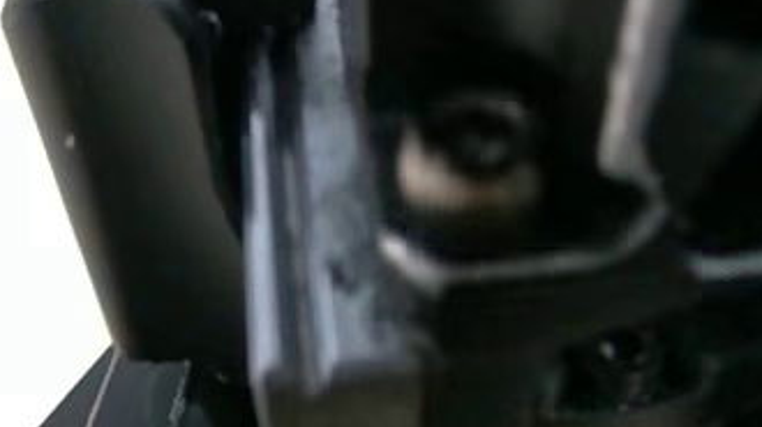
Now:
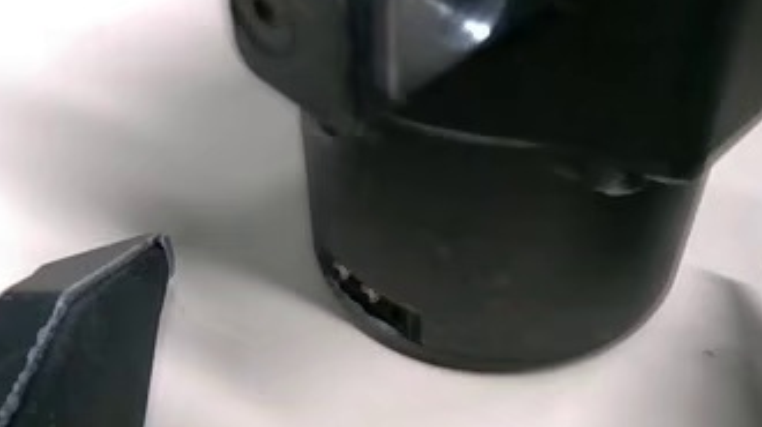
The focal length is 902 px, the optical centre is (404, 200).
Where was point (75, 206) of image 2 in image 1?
out of view
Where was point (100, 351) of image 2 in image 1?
on the gripper
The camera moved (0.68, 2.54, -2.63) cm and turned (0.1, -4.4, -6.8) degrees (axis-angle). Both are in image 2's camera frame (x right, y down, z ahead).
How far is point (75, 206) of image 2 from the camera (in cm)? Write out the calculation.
In image 1: out of view, so can't triangulate
Depth ≈ 11.8 cm
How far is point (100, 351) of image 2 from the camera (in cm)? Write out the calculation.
In image 1: it moves with the camera, so can't triangulate
Depth ≈ 8.0 cm
